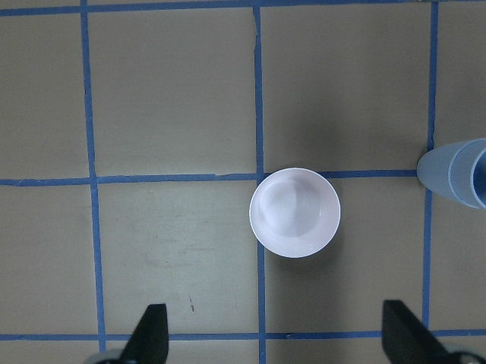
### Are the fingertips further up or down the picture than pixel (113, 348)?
up

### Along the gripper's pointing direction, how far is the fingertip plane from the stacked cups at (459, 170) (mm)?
approximately 221 millimeters

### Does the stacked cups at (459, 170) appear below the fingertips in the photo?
no

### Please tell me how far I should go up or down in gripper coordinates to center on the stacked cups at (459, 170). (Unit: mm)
up 48 millimeters

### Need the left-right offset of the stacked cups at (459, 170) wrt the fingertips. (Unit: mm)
right 217 millimeters

